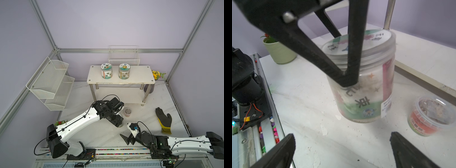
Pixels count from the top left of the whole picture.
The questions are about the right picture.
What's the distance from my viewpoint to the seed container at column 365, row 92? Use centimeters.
10.5

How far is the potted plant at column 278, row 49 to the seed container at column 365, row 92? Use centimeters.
42.1

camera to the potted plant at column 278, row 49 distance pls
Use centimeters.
39.1

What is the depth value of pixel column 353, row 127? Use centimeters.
25.3

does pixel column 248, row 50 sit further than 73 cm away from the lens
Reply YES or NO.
NO

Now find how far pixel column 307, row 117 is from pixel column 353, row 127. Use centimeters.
12.4

